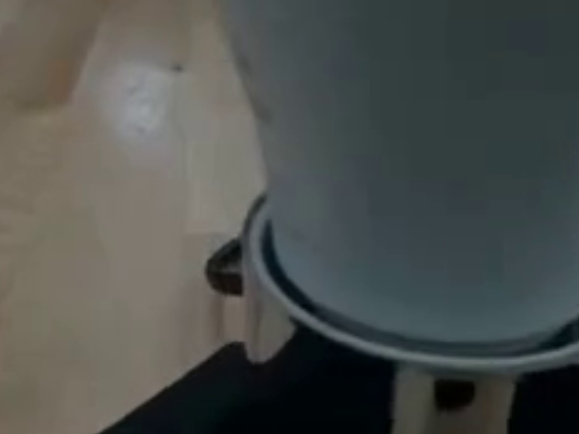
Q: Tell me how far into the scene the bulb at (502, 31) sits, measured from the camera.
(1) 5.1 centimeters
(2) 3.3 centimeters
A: 1
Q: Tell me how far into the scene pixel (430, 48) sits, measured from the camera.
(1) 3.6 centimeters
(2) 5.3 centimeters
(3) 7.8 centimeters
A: 2
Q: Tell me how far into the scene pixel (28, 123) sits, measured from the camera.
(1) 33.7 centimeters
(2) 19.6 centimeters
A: 1
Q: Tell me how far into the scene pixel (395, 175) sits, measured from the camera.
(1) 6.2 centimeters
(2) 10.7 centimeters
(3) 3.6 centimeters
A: 1
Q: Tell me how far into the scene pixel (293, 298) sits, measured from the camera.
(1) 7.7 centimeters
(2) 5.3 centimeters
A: 1
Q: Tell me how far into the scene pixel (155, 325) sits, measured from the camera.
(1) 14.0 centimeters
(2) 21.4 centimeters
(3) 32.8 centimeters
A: 2
